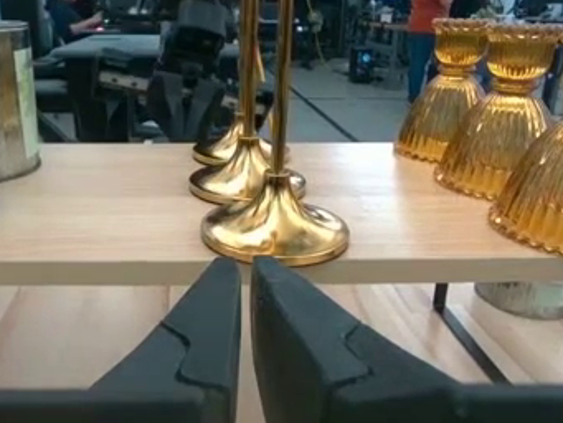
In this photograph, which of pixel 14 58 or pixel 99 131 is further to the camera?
pixel 99 131

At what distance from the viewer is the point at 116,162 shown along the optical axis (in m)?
0.347

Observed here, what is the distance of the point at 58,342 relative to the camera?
39.8cm

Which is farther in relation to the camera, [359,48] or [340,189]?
[359,48]

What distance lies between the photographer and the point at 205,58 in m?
0.519

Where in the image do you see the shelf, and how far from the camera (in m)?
[415,242], 0.259 m

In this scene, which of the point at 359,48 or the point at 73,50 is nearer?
the point at 73,50

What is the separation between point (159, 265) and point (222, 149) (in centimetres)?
14.9

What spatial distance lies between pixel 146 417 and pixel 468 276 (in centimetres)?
23.1

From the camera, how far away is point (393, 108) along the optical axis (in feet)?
17.010

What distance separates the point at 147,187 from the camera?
305mm

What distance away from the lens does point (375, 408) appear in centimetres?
5.7

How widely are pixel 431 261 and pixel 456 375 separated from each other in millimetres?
201

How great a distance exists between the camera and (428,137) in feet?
1.270

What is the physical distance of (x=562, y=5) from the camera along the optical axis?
4026 millimetres

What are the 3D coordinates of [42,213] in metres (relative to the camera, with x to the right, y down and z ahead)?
(-0.122, 0.002, 0.259)

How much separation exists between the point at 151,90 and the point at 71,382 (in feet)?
0.914

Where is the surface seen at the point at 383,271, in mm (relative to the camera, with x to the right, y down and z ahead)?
(42, 25, 240)
